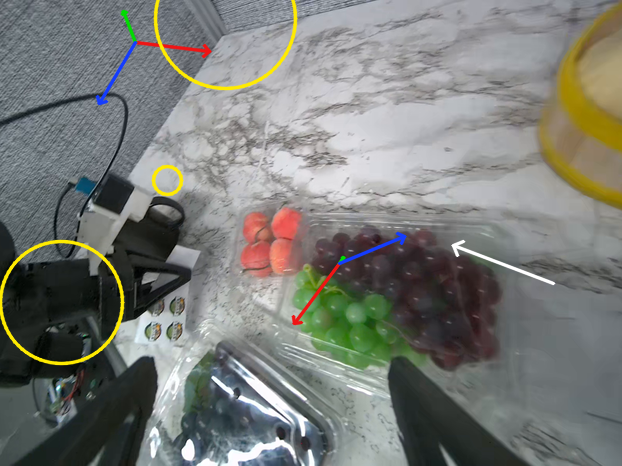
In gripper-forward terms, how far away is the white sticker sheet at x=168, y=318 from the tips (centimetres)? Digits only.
23.4
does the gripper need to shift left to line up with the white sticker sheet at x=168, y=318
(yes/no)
Yes.
